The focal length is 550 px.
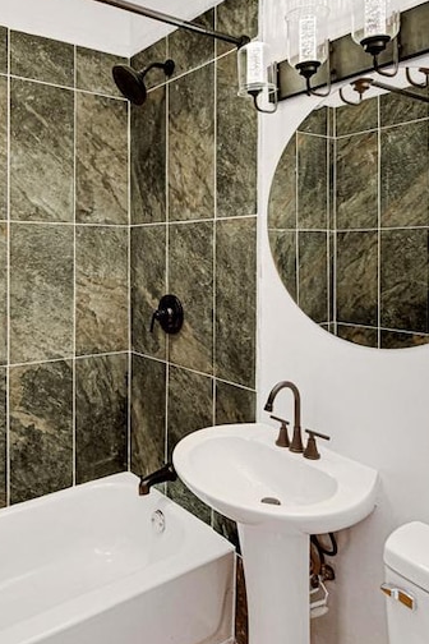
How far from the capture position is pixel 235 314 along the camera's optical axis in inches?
78.2

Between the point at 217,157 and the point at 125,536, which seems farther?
the point at 125,536

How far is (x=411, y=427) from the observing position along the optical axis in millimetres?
1510

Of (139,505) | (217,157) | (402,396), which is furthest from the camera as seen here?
(139,505)

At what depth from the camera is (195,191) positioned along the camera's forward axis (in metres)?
2.10

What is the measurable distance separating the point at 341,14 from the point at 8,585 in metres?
2.31

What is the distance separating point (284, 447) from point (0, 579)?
4.20 ft

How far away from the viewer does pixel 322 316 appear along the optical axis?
169 centimetres

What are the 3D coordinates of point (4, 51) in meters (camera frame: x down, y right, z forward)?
(-1.07, -0.83, 1.99)

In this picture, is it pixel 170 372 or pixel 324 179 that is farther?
pixel 170 372

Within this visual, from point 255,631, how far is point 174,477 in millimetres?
730

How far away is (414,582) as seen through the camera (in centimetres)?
131

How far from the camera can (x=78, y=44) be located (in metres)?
2.20

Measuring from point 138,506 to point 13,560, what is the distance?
0.54 m

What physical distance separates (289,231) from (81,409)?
4.18 ft

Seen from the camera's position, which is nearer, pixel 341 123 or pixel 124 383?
pixel 341 123

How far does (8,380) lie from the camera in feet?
7.15

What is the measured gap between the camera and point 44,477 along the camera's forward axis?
2.35m

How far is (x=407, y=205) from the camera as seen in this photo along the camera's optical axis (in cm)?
146

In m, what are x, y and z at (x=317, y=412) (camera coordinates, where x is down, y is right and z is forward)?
(0.26, 0.30, 1.75)

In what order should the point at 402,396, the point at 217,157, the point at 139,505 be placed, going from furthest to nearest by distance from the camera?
the point at 139,505 > the point at 217,157 > the point at 402,396

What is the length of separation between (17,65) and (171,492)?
1869 mm

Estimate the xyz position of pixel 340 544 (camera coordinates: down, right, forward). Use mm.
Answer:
(639, 354, 1729)
